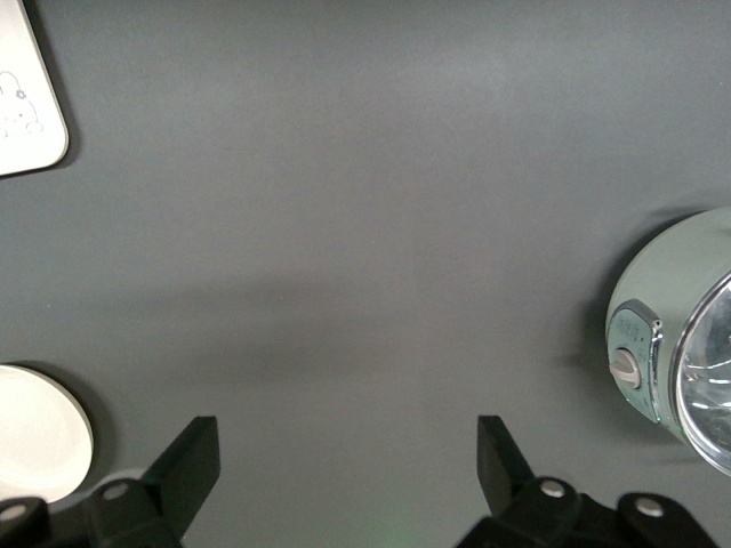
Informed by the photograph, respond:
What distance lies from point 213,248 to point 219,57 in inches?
7.72

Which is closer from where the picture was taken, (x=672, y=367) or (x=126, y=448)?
(x=672, y=367)

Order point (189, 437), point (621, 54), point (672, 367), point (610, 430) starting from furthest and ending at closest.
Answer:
point (610, 430) > point (621, 54) > point (672, 367) > point (189, 437)

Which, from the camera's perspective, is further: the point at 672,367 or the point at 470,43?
the point at 470,43

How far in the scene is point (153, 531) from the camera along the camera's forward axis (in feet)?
0.286

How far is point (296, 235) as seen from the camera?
0.484 m

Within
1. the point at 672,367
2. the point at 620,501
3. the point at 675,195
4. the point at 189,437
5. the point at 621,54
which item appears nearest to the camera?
the point at 620,501

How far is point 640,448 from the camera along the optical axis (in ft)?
1.786

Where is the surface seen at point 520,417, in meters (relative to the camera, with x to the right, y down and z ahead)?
(0.185, 0.173, 0.538)

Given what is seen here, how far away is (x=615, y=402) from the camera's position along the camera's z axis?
20.80 inches

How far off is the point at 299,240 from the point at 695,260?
380 mm

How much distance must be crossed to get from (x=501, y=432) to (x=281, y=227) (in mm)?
386

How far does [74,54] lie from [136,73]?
64 millimetres

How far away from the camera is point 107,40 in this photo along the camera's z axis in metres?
0.436

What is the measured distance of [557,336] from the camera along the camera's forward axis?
1.663 feet

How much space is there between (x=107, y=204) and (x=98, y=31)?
0.172 metres

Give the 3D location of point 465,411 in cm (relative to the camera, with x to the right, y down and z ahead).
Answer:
(11.8, 16.6, 53.8)

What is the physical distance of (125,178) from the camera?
1.551ft

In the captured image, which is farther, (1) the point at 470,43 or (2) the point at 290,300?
(2) the point at 290,300

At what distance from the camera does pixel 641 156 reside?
0.450 m

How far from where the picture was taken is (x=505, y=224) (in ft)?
1.554

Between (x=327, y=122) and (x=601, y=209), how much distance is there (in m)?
0.302

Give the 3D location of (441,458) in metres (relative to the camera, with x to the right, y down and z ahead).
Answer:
(0.092, 0.231, 0.557)
